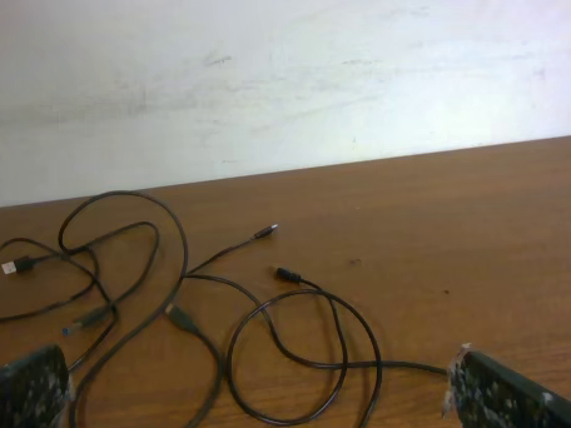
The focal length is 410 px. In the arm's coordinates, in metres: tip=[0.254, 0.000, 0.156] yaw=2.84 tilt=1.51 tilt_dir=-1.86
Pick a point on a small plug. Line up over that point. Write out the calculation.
Small plug: pixel (271, 229)
Going straight down, the gripper lands: below the picture
Offset right in the picture ≈ -0.022 m
Offset up in the picture ≈ 0.342 m
Picture right, in the arm's axes = (cos(yaw), sin(yaw)) = (cos(2.84), sin(2.84)) = (-0.955, 0.297)
Picture up, in the arm's axes = (-sin(yaw), cos(yaw)) = (-0.297, -0.955)
Move = offset right · picture right + offset up · picture up = -0.022 · (-0.955, 0.297) + 0.342 · (-0.297, -0.955) = (-0.081, -0.333) m
Target = tip + move = (0.254, 0.000) + (-0.081, -0.333) = (0.173, -0.333) m
Length of the move = √((-0.081)² + (-0.333)²) = 0.343 m
Lined up to begin with (within 0.02 m)? 0.343 ≥ 0.02, so no
